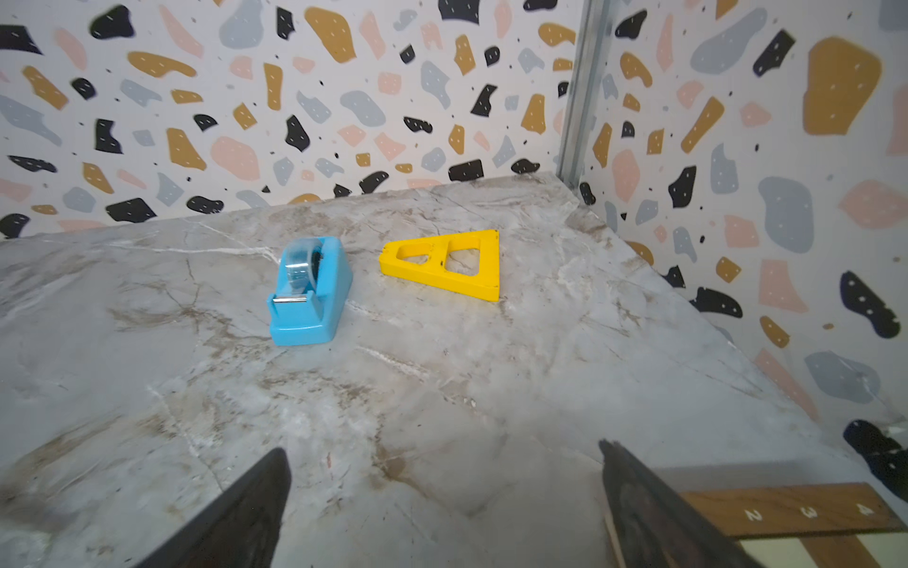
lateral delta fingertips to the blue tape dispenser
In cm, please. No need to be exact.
left 11
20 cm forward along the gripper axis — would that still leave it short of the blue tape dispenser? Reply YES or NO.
NO
